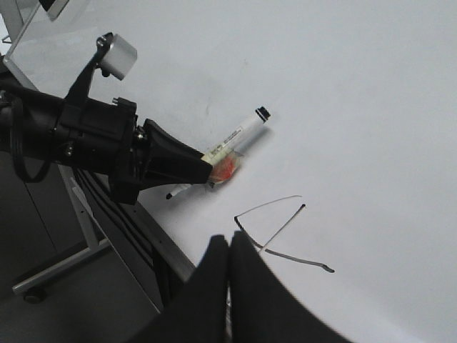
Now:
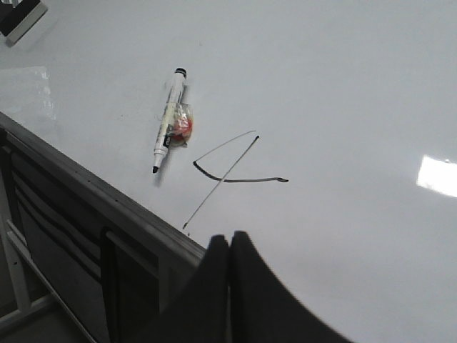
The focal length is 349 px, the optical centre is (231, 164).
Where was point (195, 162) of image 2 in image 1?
[236, 218]
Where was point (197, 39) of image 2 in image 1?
[242, 54]
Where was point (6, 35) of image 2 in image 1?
[46, 10]
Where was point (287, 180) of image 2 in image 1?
[333, 270]
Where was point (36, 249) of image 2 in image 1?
[97, 215]
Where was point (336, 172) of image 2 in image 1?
[389, 278]
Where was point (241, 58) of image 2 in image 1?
[291, 93]
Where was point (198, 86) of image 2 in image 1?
[241, 120]
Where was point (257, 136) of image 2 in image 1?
[303, 204]
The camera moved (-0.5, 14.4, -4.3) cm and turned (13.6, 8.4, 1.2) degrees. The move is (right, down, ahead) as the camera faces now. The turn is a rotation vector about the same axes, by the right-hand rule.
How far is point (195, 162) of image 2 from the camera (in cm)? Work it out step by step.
Match in image 1: (236, 218)
Lens distortion: small
Without the rotation = (236, 218) rotated by (-13.6, -8.4, -1.2) degrees = (185, 309)
Parallax in y = 309 - 162 = 147 px
Pixels from centre = 309 - 164 = 145 px
Depth = (focal length · move down - pixels from centre · move ahead) / parallax = (349 · 14.4 - 145 · (-4.3)) / 147 = (5025.6 - (-623.5)) / 147 = 5649.1 / 147 = 38.4 cm
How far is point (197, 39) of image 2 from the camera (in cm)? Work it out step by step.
Match in image 1: (242, 54)
Lens distortion: small
Without the rotation = (242, 54) rotated by (-13.6, -8.4, -1.2) degrees = (190, 140)
Parallax in y = 140 - 39 = 101 px
Pixels from centre = 140 - 164 = -24 px
Depth = (focal length · move down - pixels from centre · move ahead) / parallax = (349 · 14.4 - (-24) · (-4.3)) / 101 = (5025.6 - 103.2) / 101 = 4922.4 / 101 = 48.7 cm
